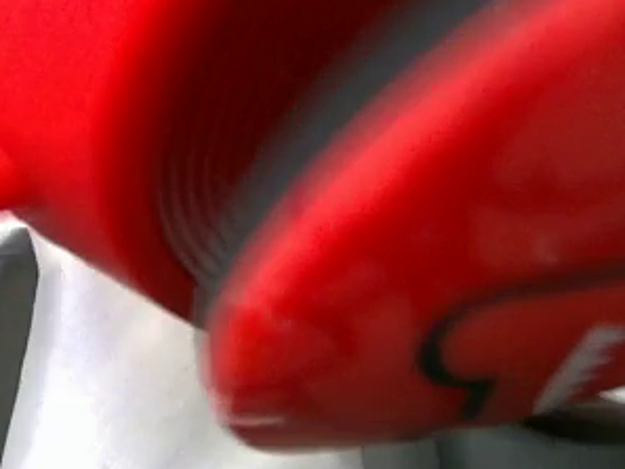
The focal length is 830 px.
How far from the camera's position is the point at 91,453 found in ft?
0.518

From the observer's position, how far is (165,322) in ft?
0.522

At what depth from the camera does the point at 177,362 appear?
158mm

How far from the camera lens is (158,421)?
0.516 feet

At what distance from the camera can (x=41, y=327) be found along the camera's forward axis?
0.162 meters

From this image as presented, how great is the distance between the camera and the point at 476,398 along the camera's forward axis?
7.0 centimetres

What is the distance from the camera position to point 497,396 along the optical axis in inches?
2.76
